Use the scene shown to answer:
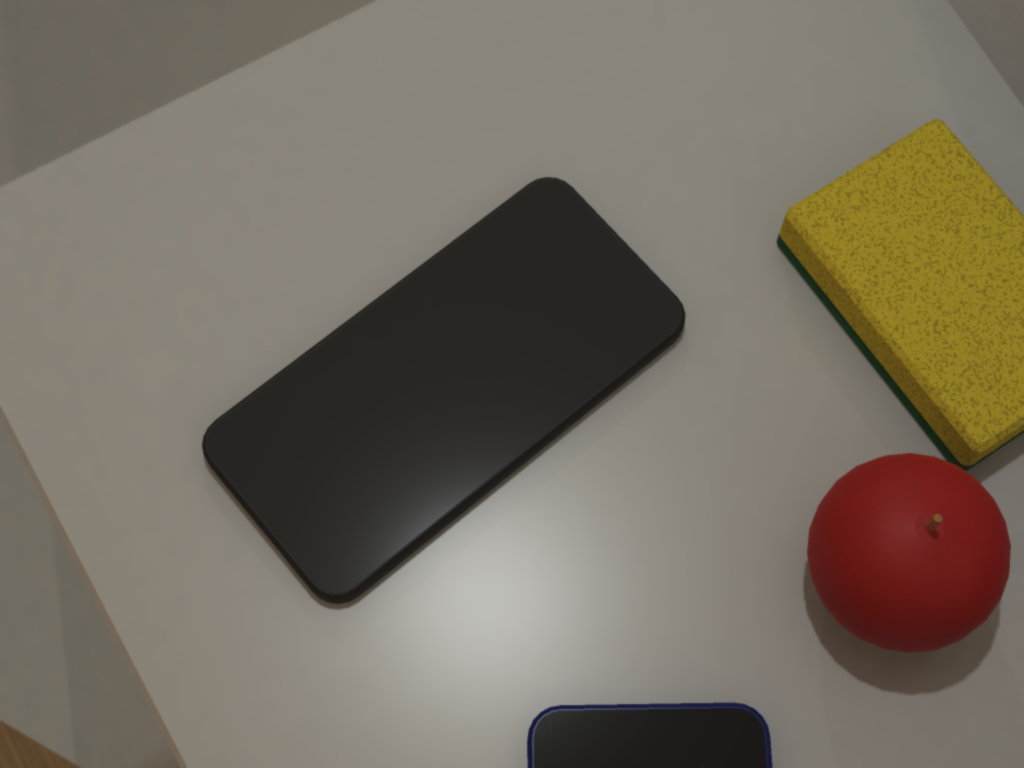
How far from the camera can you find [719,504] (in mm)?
557

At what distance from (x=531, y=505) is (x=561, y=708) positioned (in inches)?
2.73

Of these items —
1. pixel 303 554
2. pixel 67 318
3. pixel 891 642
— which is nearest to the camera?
pixel 891 642

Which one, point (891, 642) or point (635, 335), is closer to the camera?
point (891, 642)

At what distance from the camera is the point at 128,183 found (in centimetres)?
59.7

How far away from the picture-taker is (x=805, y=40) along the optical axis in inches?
24.40

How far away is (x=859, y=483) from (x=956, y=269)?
0.312 ft

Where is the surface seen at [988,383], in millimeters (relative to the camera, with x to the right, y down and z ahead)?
(155, 0, 546)

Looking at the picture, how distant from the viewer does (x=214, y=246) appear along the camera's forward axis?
1.932 feet

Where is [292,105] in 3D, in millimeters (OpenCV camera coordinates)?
(-80, -101, 609)

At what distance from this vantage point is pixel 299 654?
1.766 feet

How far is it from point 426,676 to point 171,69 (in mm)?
1264

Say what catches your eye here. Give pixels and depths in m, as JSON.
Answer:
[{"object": "sponge", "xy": [925, 284], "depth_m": 0.558}]

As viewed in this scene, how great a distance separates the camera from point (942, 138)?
22.75 inches

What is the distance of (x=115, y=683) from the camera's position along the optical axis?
1.471m

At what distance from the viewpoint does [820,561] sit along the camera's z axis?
512 millimetres

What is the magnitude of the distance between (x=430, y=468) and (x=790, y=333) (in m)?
0.134

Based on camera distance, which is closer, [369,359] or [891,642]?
[891,642]
